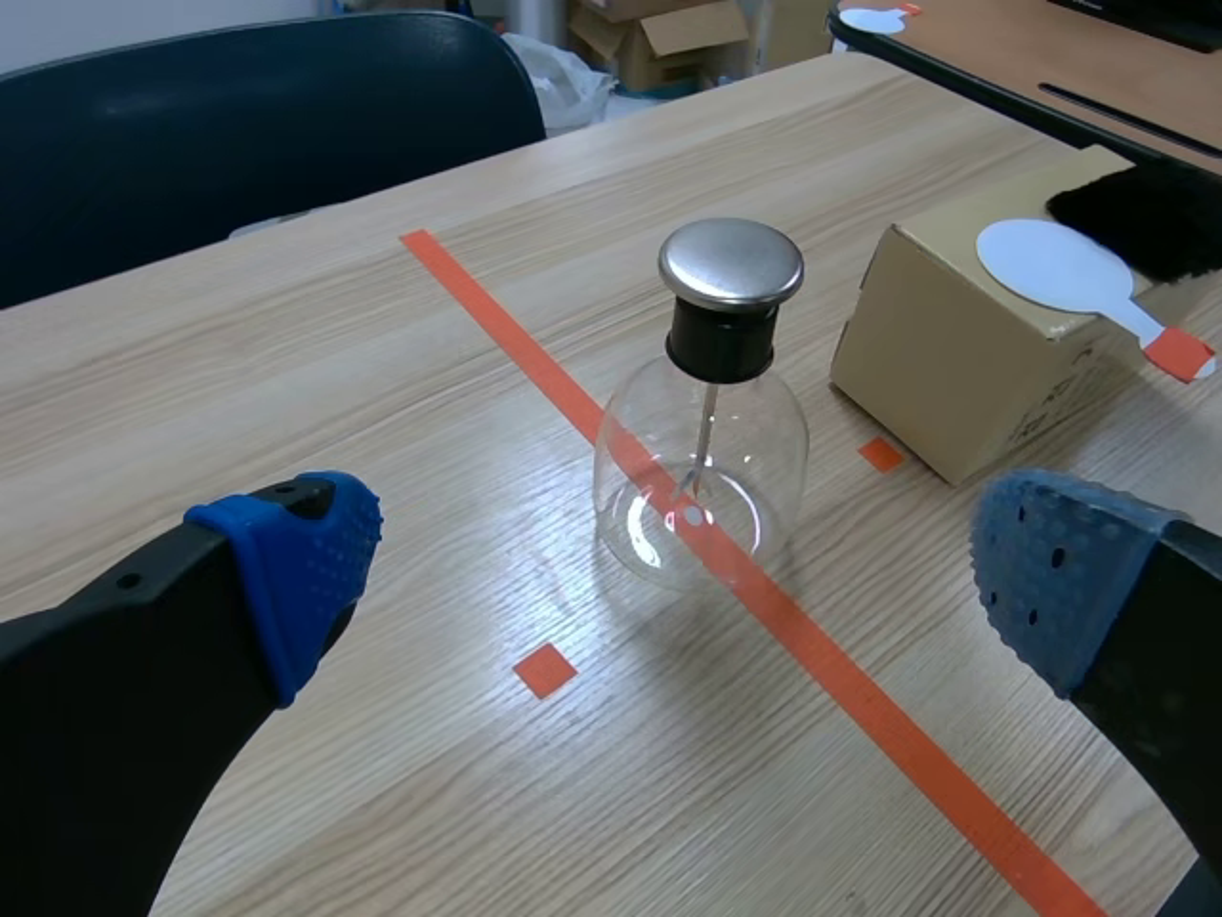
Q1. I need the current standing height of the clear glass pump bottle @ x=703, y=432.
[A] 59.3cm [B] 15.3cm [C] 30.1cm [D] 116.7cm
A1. B

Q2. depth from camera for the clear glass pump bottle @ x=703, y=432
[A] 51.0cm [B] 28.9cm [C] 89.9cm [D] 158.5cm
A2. B

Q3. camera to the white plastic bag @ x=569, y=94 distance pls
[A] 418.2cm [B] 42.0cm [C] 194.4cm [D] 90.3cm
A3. C

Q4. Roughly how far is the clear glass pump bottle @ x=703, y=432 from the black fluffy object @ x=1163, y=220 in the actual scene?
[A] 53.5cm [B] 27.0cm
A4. B

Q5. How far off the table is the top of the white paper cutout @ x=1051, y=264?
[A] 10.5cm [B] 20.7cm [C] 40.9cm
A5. A

